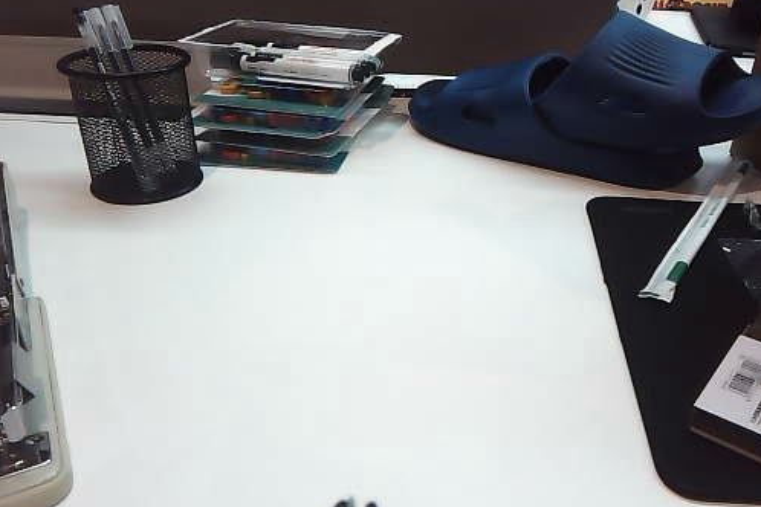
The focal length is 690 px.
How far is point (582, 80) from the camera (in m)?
0.542
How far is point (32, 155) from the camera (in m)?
0.599
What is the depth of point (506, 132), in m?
0.587
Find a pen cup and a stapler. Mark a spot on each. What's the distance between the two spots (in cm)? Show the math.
Pen cup: at (132, 113), depth ≈ 49.4 cm
Stapler: at (20, 474), depth ≈ 28.1 cm
Offset across the image ≈ 19.2 cm
Depth offset = 49.4 − 28.1 = 21.3 cm
Distance = √(offset across the image² + depth offset²) = √(19.2² + 21.3²) = 28.7 cm
